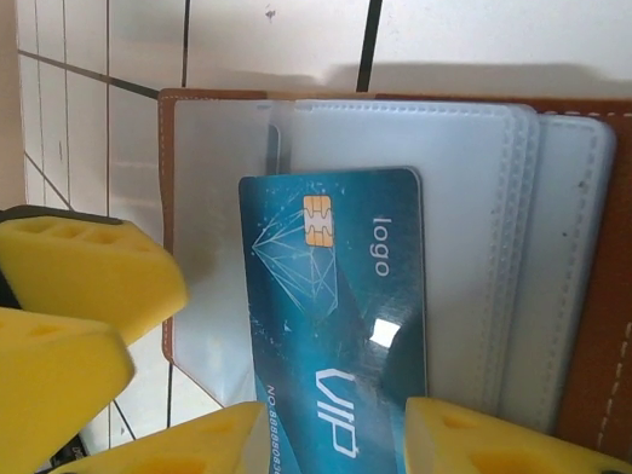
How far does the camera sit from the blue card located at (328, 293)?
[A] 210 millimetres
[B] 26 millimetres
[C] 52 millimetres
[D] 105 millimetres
D
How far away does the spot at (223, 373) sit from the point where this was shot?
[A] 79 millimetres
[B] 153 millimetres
B
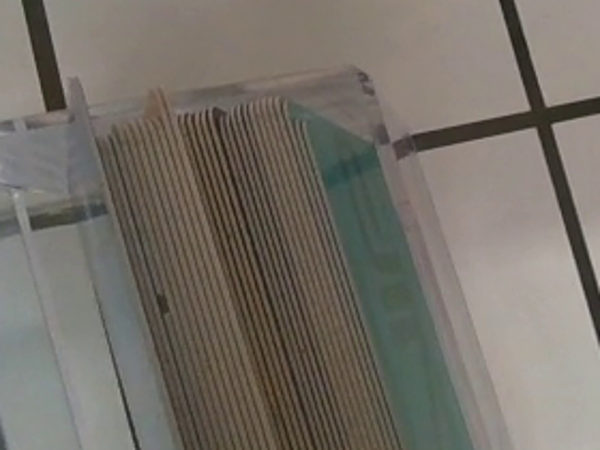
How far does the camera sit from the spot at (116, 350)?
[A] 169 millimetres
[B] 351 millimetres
A
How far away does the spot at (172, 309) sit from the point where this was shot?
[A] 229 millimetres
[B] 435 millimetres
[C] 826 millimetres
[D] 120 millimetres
D
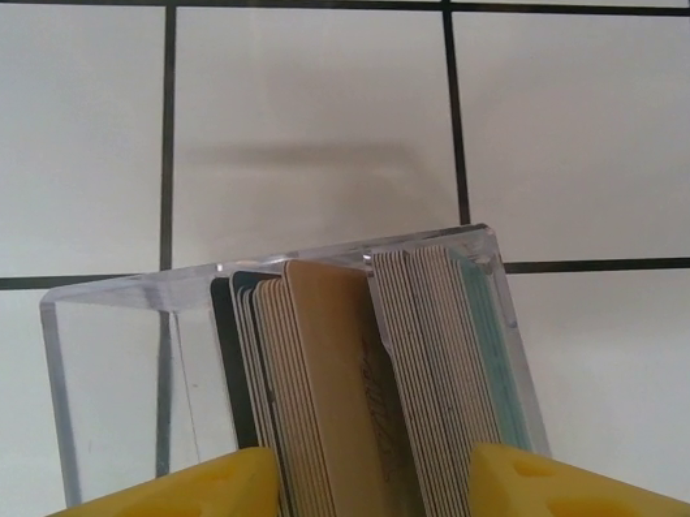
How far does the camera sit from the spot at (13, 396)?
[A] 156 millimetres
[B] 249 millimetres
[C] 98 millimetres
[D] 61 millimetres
A
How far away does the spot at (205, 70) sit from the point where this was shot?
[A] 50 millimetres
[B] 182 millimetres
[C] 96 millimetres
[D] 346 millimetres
B
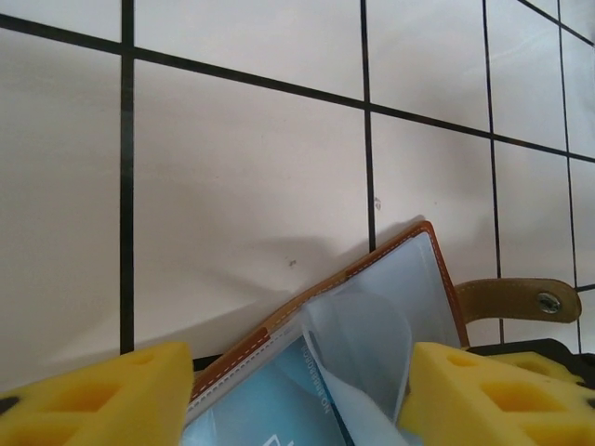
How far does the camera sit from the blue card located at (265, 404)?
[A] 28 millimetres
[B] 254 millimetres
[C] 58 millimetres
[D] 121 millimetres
D
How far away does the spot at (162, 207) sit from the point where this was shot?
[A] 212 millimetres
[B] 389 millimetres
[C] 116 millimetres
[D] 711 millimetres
C
